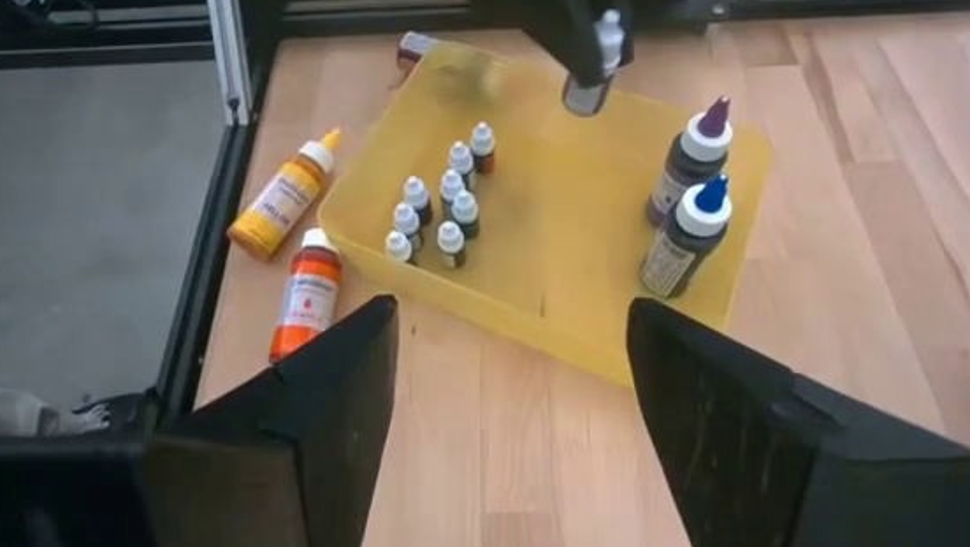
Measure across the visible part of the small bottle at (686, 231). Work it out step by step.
True span ≈ 3.1 cm
Edges: (667, 218), (711, 250)
Apparent span = sqrt((711 - 667)^2 + (250 - 218)^2) = 54 px
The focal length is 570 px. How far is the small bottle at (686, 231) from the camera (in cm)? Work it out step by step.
Distance from the camera = focal length * true span / apparent span = 570 * 3.1 / 54 = 32.7 cm
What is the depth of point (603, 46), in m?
0.239
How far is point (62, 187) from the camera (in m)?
1.559
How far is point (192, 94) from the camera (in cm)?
170.8
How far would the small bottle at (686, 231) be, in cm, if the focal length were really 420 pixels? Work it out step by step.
Distance from the camera = focal length * true span / apparent span = 420 * 3.1 / 54 = 24.1 cm
